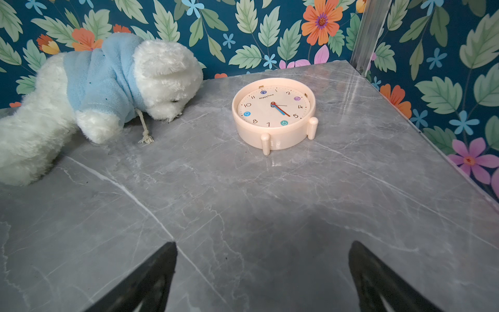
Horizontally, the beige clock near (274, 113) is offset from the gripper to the right.
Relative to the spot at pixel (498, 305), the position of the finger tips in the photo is higher.
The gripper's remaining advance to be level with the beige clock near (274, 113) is 0.18 m.
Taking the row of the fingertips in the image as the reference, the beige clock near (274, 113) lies above it.
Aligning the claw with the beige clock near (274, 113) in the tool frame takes 0.02 m right and 0.02 m up.
